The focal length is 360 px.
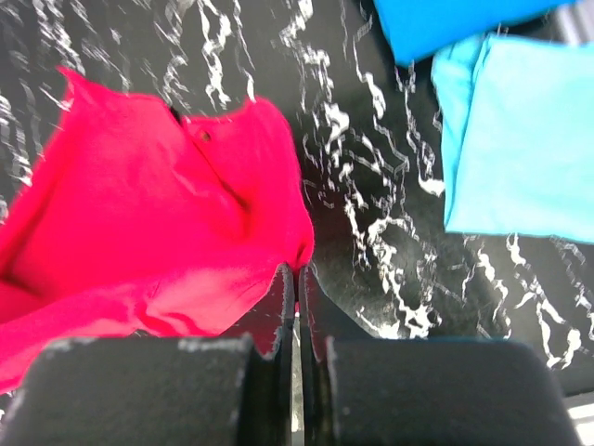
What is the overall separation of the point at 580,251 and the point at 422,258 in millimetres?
165

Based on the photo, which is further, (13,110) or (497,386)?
(13,110)

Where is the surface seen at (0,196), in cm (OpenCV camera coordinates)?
(-44.2, -4.5, 52.8)

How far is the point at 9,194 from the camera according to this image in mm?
525

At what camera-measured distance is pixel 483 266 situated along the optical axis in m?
0.408

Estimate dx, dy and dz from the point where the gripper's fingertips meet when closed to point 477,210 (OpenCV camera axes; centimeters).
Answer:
(18.9, -3.7, 23.4)

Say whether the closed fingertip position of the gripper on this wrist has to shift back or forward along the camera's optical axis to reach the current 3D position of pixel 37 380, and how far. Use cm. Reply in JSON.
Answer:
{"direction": "back", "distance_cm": 11.7}

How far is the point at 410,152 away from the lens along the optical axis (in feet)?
1.386

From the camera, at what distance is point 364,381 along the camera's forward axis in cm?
3.2

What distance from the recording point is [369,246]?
0.431 m

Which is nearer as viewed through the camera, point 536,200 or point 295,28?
point 536,200

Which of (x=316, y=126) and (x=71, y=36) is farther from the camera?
(x=71, y=36)

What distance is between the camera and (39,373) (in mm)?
33

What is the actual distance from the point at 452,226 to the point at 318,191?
0.157 metres

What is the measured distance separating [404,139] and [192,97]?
0.903 ft

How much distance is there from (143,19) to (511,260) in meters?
0.557

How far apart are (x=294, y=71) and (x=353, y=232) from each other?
0.695 ft

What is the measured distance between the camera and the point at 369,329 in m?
0.431

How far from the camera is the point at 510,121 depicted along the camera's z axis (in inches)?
14.65

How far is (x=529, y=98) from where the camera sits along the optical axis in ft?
1.211

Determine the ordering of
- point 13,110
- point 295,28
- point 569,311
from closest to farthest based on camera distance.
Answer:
point 569,311 < point 295,28 < point 13,110

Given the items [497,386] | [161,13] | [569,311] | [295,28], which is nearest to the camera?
[497,386]

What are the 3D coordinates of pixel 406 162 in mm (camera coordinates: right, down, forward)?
(124, -76, 423)

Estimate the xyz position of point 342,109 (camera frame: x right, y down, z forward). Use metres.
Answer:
(0.050, -0.142, 0.437)

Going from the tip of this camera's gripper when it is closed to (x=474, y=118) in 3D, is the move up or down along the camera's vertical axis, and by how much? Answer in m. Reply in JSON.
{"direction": "up", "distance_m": 0.132}

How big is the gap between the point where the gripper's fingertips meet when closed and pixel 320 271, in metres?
0.296

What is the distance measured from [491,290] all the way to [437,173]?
0.476ft
